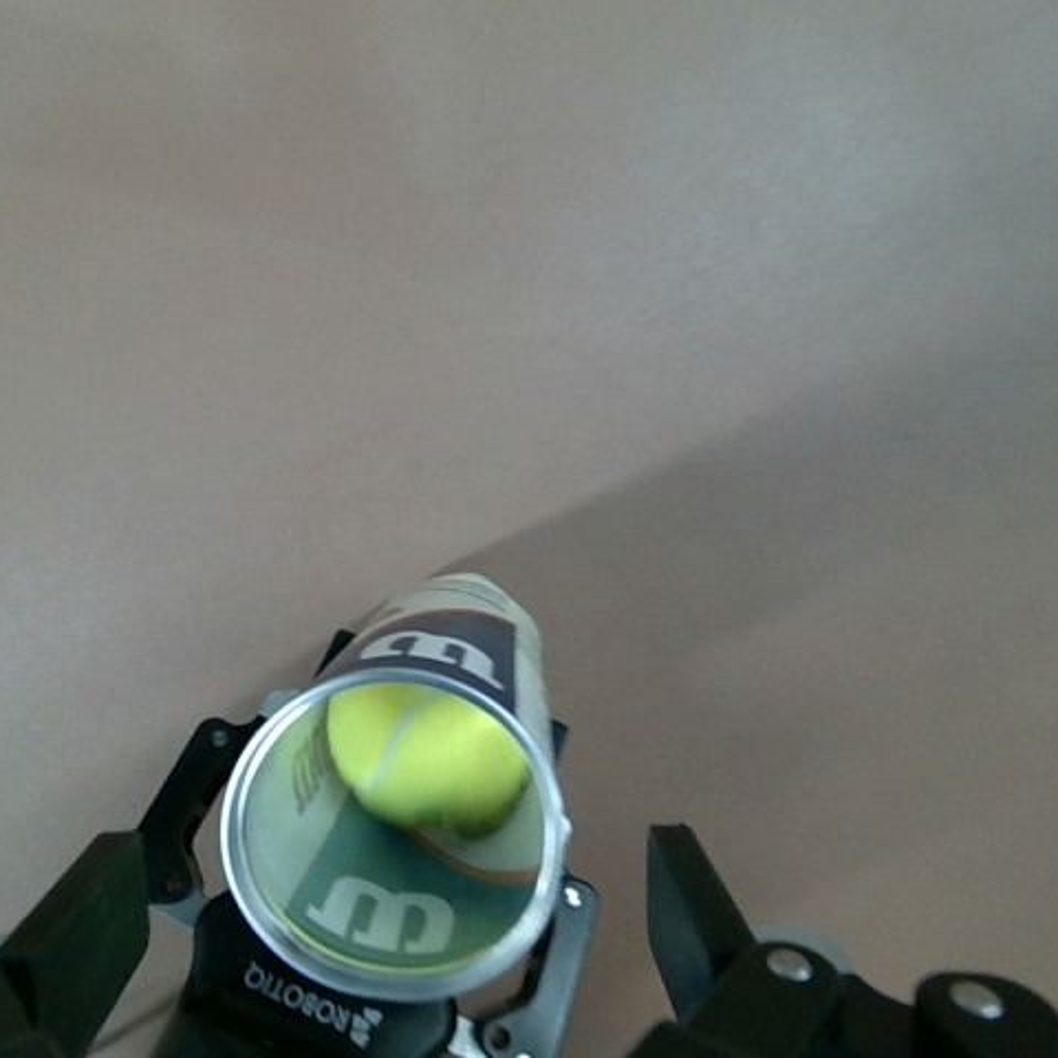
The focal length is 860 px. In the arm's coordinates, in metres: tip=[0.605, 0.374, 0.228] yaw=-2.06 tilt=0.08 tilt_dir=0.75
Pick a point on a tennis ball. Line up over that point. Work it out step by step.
Tennis ball: pixel (422, 754)
Where the gripper would land: (433, 721)
Gap right in the picture ~ -0.004 m
Gap up in the picture ~ -0.011 m
Picture right, in the arm's axes = (cos(yaw), sin(yaw)) = (cos(-2.06), sin(-2.06)) = (-0.470, -0.883)
Picture up, in the arm's axes = (-sin(yaw), cos(yaw)) = (0.883, -0.470)
Move = gap right * picture right + gap up * picture up = -0.004 * (-0.470, -0.883) + (-0.011) * (0.883, -0.470) = (-0.008, 0.009) m
Target = tip + move = (0.605, 0.374) + (-0.008, 0.009) = (0.597, 0.383) m
Distance to move = sqrt((-0.008)**2 + 0.009**2) = 0.012 m
Already lined up (within 0.02 m)? 0.012 < 0.02, so yes
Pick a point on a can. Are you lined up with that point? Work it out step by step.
Can: pixel (378, 909)
Where the gripper would land: (433, 721)
Gap right in the picture ~ -0.015 m
Gap up in the picture ~ -0.049 m
Picture right, in the arm's axes = (cos(yaw), sin(yaw)) = (cos(-2.06), sin(-2.06)) = (-0.470, -0.883)
Picture up, in the arm's axes = (-sin(yaw), cos(yaw)) = (0.883, -0.470)
Move = gap right * picture right + gap up * picture up = -0.015 * (-0.470, -0.883) + (-0.049) * (0.883, -0.470) = (-0.036, 0.036) m
Target = tip + move = (0.605, 0.374) + (-0.036, 0.036) = (0.569, 0.410) m
Distance to move = sqrt((-0.036)**2 + 0.036**2) = 0.051 m
Lined up (within 0.02 m)? 0.051 >= 0.02, so no
